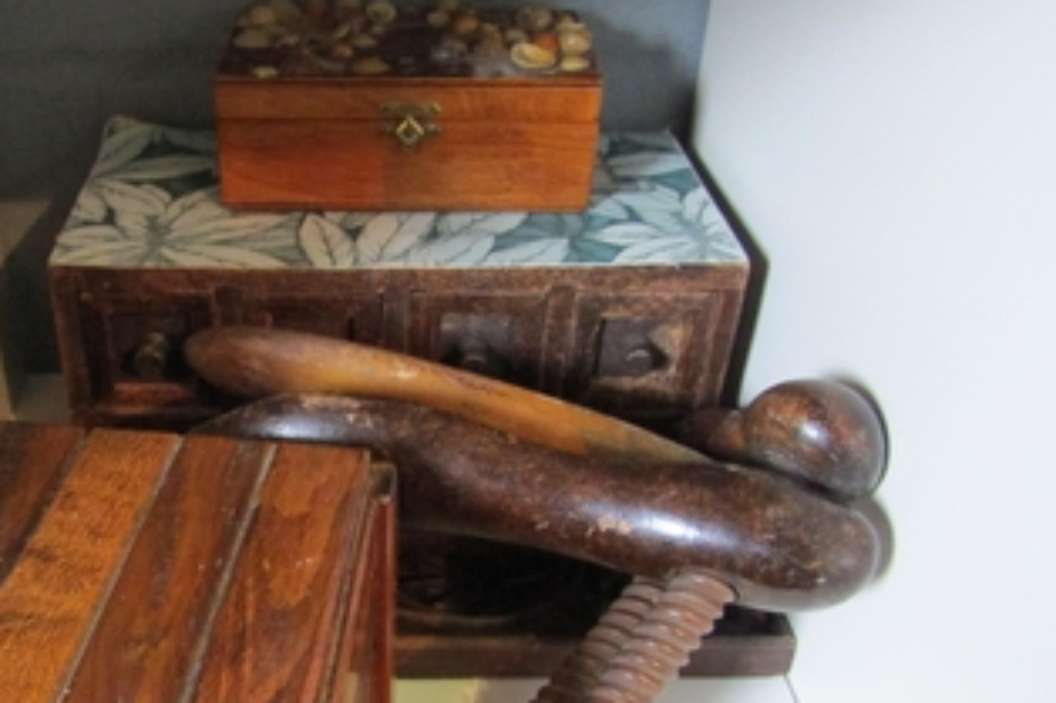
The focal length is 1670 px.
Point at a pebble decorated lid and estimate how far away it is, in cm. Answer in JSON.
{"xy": [405, 42], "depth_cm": 68.5}
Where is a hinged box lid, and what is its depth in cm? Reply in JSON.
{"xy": [68, 603], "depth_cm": 50.8}
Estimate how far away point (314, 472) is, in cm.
55.5
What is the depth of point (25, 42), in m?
0.75
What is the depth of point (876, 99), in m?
0.58
